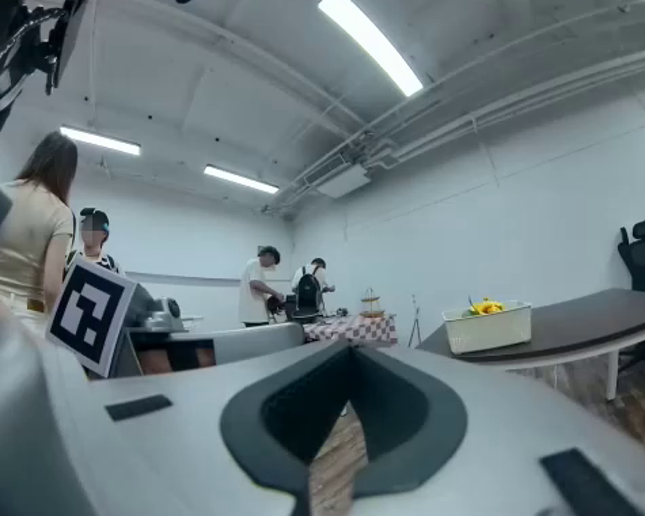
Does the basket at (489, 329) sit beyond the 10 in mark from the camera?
yep
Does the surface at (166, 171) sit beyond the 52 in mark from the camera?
yep
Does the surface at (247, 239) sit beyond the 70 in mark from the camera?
yep
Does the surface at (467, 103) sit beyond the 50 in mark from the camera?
yep
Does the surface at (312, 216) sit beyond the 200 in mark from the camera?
nope
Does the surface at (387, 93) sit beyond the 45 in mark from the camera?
yep
